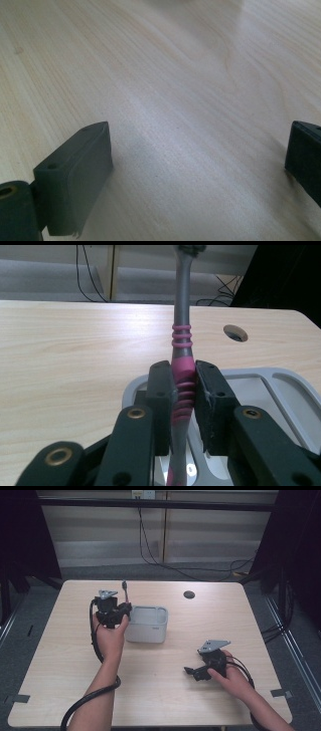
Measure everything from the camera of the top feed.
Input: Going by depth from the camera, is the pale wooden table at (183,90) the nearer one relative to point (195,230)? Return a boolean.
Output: false
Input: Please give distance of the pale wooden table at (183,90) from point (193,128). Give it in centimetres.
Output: Estimated: 2.9 centimetres.
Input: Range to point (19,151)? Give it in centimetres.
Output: It's roughly 13.5 centimetres from the lens.
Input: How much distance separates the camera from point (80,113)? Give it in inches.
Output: 5.6 inches from the camera.
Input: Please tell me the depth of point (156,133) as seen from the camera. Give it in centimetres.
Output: Looks like 13.2 centimetres.
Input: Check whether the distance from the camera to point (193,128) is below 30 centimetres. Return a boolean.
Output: true
